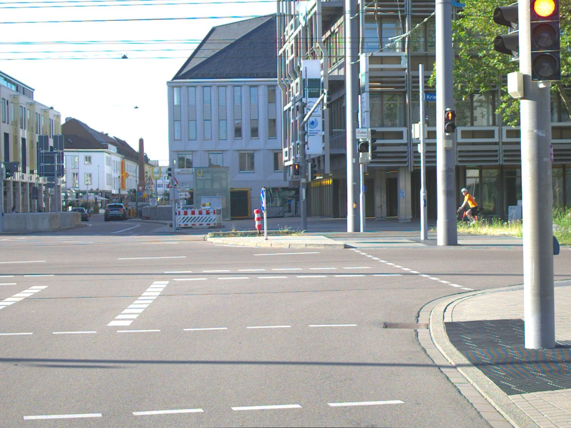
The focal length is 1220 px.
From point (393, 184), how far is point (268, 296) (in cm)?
5757

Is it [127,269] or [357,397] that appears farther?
[127,269]

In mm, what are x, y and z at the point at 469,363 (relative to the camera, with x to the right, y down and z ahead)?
(1640, 1320, 10865)

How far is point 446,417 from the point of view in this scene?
324 inches

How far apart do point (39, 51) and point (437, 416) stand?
30153 mm

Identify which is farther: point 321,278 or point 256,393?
point 321,278

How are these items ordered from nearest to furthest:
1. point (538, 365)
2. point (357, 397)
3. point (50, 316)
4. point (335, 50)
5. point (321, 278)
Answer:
point (357, 397) → point (538, 365) → point (50, 316) → point (321, 278) → point (335, 50)

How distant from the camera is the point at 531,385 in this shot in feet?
31.0

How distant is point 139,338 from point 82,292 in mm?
5888

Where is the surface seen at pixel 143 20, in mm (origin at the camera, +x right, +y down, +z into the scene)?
(-4289, -5816, 36893)

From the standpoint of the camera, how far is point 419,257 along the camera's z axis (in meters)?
25.4

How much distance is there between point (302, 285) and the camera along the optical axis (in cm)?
1941

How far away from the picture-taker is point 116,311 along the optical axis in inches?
602

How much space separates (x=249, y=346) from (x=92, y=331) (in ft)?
6.90

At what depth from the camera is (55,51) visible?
36.6 m

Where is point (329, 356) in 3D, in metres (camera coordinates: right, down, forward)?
(0.41, 1.31, 11.35)

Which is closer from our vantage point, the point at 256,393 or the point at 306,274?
the point at 256,393

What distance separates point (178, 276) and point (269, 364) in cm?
1080

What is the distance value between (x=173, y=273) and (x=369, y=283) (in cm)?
418

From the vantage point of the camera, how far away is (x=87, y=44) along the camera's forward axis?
1328 inches

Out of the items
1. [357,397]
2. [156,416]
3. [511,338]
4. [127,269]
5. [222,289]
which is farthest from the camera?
[127,269]

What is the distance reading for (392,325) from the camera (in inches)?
541

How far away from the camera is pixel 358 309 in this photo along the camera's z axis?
15321mm
